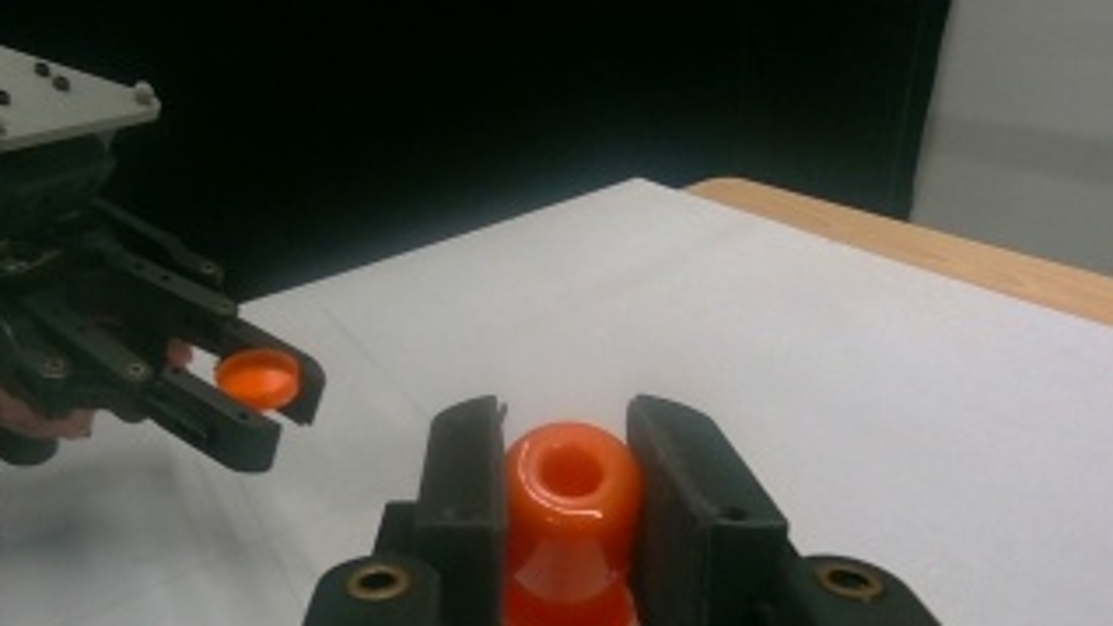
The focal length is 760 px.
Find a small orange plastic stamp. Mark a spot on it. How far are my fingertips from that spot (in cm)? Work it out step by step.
Where the fingertips would meet: at (559, 463), depth ≈ 11.2 cm
Small orange plastic stamp: at (257, 372), depth ≈ 25.0 cm
Forward = object depth - fingertip depth = 25.0 - 11.2 = 13.8 cm
Right of the fingertips ≈ -8.8 cm
Down from the fingertips ≈ -2.2 cm
Straight-line distance = √(forward² + right² + down²) = √(13.8² + (-8.8)² + (-2.2)²) = 16.5 cm
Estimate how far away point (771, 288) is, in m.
0.442
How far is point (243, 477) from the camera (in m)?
0.353
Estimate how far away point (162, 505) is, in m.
0.343
